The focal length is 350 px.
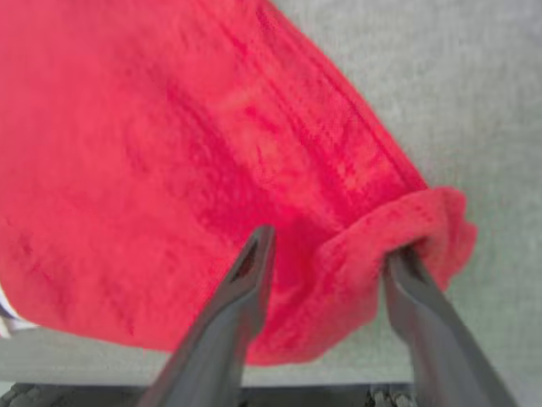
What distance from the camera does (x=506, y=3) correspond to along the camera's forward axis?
9.7cm

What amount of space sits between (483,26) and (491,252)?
0.07 m

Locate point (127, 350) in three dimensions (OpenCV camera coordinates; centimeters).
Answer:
(-7.5, 7.8, 18.9)

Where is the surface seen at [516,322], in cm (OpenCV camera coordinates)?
(8.6, 4.2, 10.7)

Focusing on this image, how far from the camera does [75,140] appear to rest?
172mm

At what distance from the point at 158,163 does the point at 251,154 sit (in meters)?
0.04

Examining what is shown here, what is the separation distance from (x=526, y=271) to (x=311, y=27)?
112 mm

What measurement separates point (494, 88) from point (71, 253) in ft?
0.65

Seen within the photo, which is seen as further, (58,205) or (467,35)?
(58,205)

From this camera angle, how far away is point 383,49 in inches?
4.38

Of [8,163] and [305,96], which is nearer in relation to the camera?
[305,96]

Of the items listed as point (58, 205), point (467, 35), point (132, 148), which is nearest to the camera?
point (467, 35)

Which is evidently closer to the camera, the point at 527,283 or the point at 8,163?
the point at 527,283

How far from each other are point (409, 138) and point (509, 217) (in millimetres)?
43

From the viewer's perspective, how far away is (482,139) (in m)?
0.10

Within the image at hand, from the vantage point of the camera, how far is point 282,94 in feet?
0.40

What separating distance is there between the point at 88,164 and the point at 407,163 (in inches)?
5.59

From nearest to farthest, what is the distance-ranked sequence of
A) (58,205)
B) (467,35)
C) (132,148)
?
1. (467,35)
2. (132,148)
3. (58,205)

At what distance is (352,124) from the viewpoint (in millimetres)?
117

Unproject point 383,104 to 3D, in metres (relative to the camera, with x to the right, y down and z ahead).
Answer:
(0.038, -0.034, 0.115)

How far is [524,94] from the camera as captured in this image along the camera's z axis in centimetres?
9.8

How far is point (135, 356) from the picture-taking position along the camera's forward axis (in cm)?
18.8

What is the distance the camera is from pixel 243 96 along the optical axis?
0.420 feet
